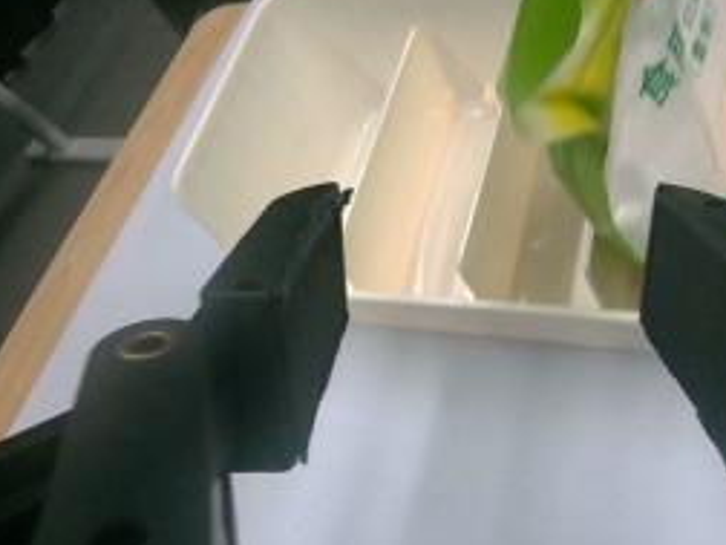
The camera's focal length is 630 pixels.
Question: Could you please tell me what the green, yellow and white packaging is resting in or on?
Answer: The cream compartment tray

Question: Distance of pixel (468,134) from the lens? Give it in cm.
Answer: 32.2

Question: Distance from the bag at (695,76) to pixel (168,263)? Give it in cm.
Answer: 30.4

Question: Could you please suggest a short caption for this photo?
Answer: Black gripper near a divided cream tray

Question: Estimate the camera's range to the bag at (695,76). Give it in cm.
Answer: 16.6

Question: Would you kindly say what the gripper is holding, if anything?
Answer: Nothing; its jaws are open

